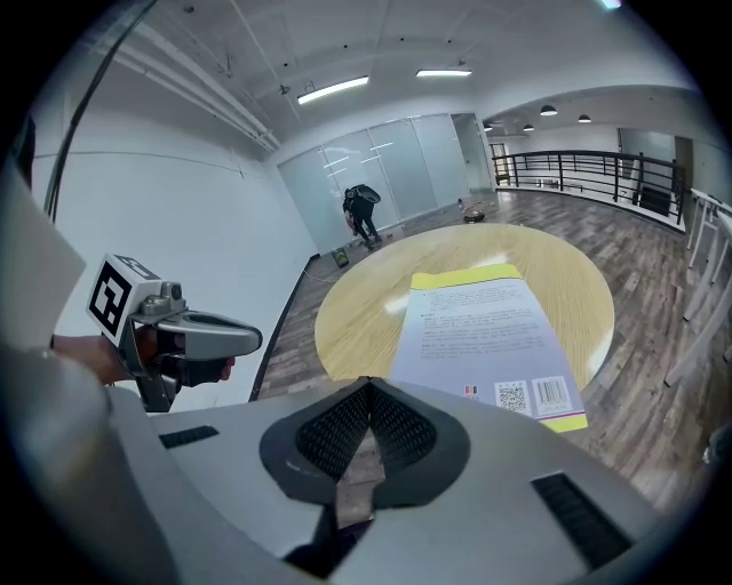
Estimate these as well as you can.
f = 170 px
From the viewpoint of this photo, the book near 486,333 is 0.2 metres away.
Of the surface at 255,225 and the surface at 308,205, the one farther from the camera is the surface at 308,205.
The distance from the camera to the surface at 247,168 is 2.2 metres.
